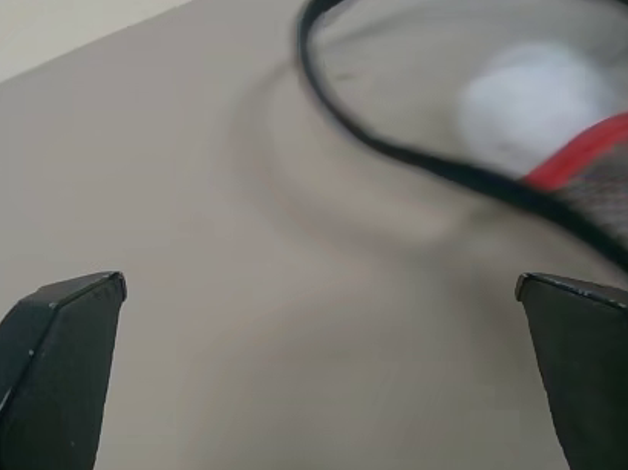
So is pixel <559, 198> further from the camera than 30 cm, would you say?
No
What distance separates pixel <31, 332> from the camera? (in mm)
About 69 mm.
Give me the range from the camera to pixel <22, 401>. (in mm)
About 61 mm.
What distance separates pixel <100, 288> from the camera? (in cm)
Close to 9.0 cm.
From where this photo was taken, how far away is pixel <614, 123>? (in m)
The depth is 0.200 m.
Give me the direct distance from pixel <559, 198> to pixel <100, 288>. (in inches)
I get 5.4 in.
